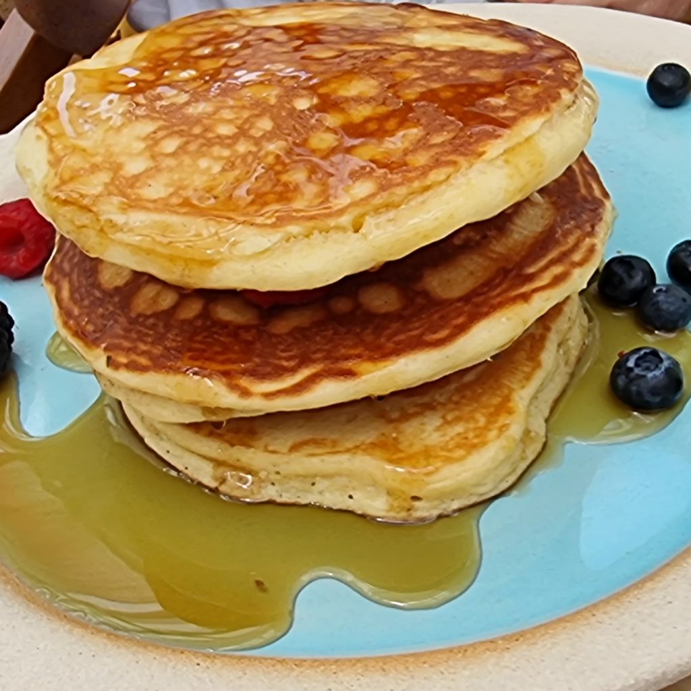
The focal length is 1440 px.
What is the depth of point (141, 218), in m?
0.274
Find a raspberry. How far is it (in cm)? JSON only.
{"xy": [283, 296], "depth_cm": 29.3}
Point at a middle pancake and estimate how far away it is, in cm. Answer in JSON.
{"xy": [339, 321], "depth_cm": 28.9}
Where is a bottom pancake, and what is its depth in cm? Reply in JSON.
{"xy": [393, 434], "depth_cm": 29.5}
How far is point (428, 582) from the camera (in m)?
0.276
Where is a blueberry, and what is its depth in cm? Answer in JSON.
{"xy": [648, 379], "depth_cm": 30.0}
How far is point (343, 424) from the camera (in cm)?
29.8
